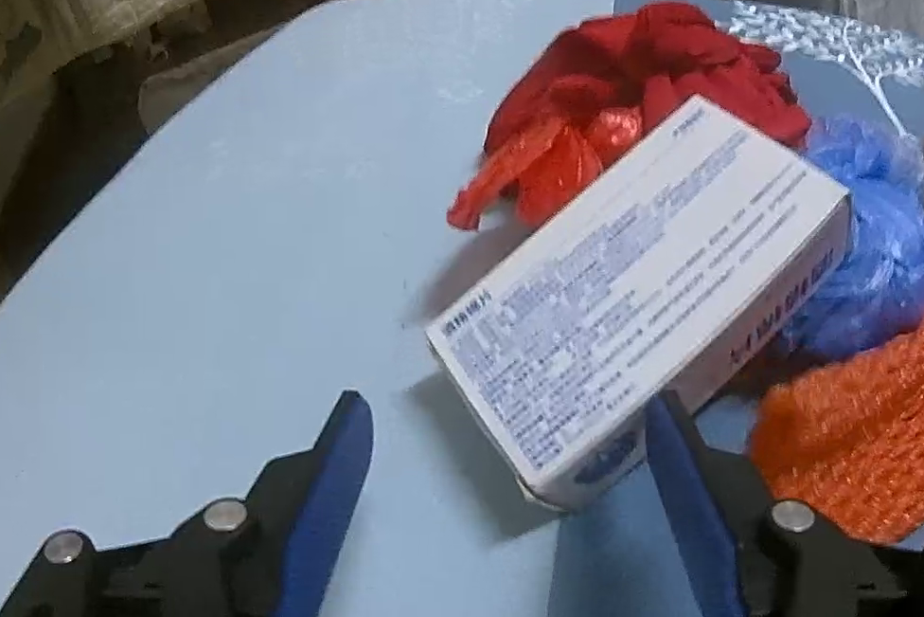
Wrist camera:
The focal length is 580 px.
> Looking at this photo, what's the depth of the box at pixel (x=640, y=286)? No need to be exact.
About 13 centimetres.
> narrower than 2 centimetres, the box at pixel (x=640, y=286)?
No
